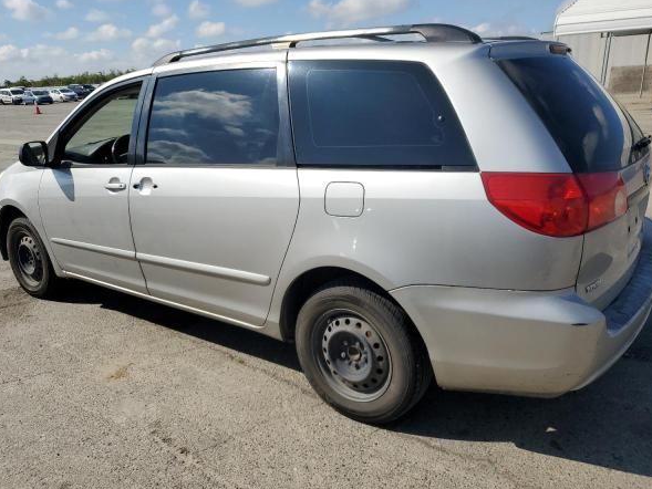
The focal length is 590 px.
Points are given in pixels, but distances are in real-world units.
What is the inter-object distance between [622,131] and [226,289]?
2239 millimetres

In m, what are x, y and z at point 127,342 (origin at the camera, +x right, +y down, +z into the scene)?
(-1.36, 0.67, 4.08)

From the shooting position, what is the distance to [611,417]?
2.94m

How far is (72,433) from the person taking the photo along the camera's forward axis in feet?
9.92

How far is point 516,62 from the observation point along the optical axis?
2630 mm

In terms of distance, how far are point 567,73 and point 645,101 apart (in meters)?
27.1

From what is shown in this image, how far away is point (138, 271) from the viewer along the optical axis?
12.8 ft

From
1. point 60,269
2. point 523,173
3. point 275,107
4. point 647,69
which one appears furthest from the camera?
point 647,69

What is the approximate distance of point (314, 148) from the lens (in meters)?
2.93

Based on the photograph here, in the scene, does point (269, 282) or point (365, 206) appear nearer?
point (365, 206)

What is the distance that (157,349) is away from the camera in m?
3.95

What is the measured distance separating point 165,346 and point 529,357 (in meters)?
2.47

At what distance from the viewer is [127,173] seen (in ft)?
12.4

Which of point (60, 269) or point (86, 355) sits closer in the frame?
point (86, 355)

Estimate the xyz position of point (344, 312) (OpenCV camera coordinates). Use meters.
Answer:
(0.09, 0.33, 2.91)

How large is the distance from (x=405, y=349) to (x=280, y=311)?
30.4 inches

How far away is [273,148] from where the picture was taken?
3.09 metres

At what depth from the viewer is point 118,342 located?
4088mm

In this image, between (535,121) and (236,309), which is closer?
(535,121)

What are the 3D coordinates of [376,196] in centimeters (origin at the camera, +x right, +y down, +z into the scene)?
(23, -21, 264)

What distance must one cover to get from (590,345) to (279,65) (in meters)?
2.02

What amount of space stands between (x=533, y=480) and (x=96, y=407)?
2.26 metres

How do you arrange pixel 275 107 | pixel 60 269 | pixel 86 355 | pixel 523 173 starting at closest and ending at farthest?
1. pixel 523 173
2. pixel 275 107
3. pixel 86 355
4. pixel 60 269
